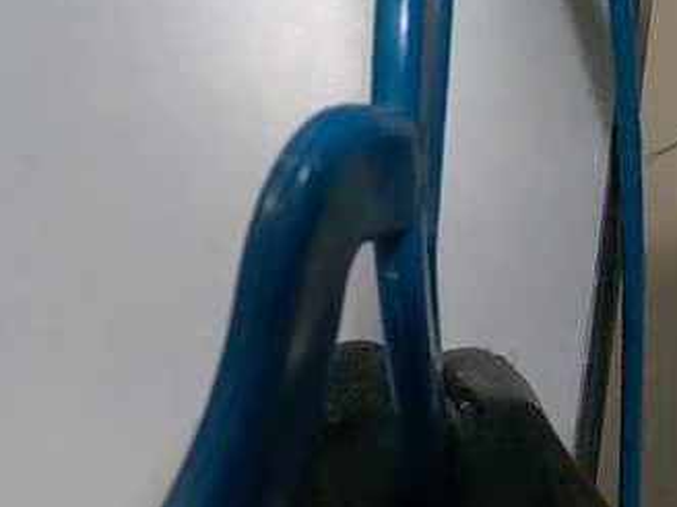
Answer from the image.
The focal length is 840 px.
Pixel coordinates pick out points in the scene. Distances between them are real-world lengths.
how far away is pixel x=62, y=50 from pixel x=155, y=458
Round it. -> 10 cm
What depth would a depth sensor at the camera report for pixel x=126, y=23? Round it. -> 20 cm
How far into the scene is pixel x=545, y=301, counting from the camera? Round it. -> 14 cm
depth from camera for pixel x=384, y=66
Round it. -> 7 cm
